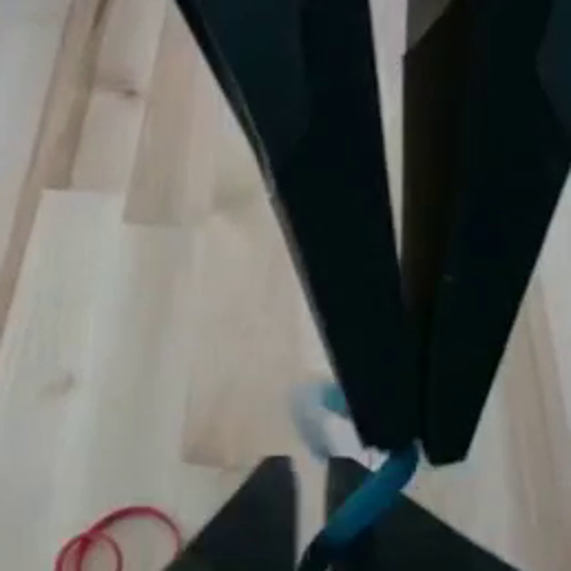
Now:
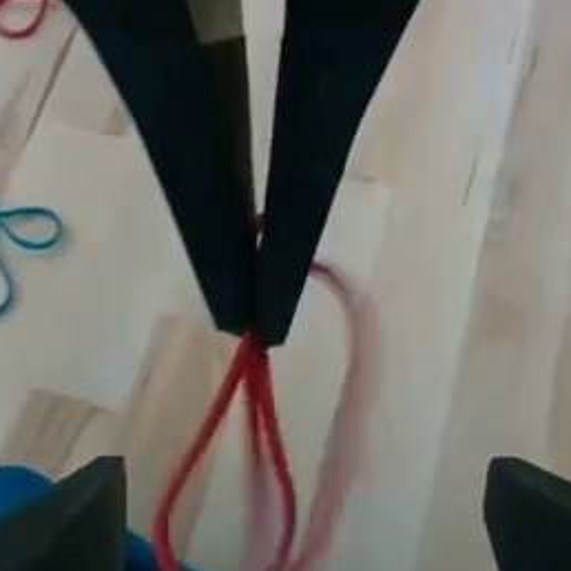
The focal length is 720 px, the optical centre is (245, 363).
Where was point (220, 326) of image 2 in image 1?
moved
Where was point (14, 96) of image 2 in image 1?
out of view
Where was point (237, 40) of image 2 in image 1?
moved
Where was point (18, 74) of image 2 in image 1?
out of view
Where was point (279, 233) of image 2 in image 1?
moved
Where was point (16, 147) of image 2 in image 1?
out of view
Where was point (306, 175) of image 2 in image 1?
moved
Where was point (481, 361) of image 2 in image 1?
out of view
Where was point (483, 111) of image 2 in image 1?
hidden
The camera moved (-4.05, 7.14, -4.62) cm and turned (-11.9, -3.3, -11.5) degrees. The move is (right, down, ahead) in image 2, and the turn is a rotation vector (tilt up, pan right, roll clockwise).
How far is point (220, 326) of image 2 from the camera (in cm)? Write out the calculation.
Match in image 1: it moved, so can't triangulate
Depth by eye ≈ 12.3 cm
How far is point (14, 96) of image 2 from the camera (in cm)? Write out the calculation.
Match in image 1: out of view, so can't triangulate
Depth by eye ≈ 35.1 cm
